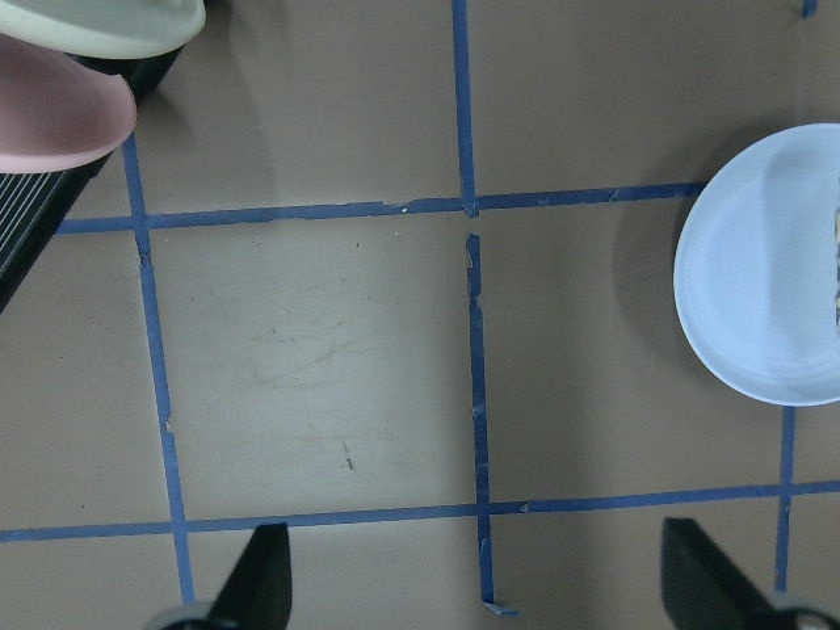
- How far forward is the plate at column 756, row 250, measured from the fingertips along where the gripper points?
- About 30.1 cm.
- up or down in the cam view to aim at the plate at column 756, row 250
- Up.
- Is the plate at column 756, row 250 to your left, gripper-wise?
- Nope.
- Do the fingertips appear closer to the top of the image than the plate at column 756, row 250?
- Nope.
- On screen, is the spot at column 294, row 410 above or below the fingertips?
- Above.
